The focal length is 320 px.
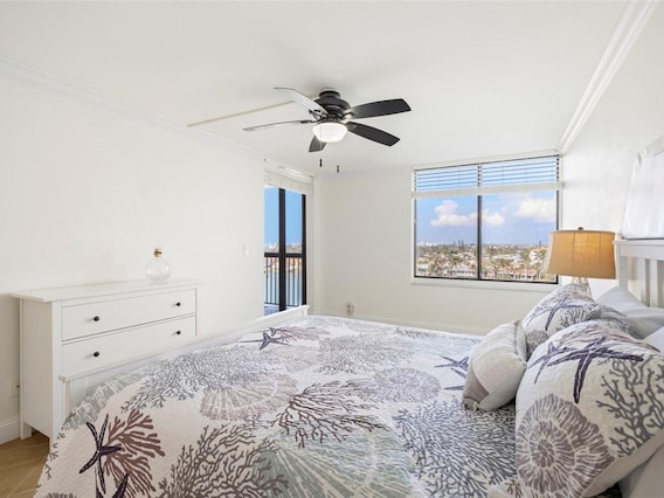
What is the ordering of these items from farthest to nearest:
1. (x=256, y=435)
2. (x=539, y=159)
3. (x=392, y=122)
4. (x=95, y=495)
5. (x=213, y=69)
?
(x=539, y=159) → (x=392, y=122) → (x=213, y=69) → (x=95, y=495) → (x=256, y=435)

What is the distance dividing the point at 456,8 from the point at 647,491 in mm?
1915

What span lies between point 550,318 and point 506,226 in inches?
121

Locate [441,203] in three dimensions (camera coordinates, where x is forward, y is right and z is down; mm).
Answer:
(4425, 1539, -630)

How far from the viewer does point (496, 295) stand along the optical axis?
3.95 metres

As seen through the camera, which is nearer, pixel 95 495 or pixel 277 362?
pixel 95 495

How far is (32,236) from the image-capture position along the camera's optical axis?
2.26 metres

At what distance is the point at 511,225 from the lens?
13.0 ft

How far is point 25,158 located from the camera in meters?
2.23

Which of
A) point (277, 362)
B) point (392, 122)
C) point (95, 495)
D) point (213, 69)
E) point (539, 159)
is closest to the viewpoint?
point (95, 495)

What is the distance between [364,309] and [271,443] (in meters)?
3.96

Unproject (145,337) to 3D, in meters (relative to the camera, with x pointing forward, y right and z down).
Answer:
(2.42, -1.35, 0.64)

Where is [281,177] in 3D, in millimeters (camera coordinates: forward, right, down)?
(4454, -686, -988)

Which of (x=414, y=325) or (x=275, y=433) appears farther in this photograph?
(x=414, y=325)

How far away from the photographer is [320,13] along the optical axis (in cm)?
162

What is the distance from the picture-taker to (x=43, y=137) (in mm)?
2318

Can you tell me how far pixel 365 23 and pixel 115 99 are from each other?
82.2 inches

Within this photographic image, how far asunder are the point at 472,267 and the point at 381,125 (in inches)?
92.2

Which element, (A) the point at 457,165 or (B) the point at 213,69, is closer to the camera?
(B) the point at 213,69

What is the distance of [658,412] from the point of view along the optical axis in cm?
56

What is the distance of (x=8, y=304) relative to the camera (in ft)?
7.10

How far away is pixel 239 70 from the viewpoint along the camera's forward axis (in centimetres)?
214

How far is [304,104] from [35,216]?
197cm
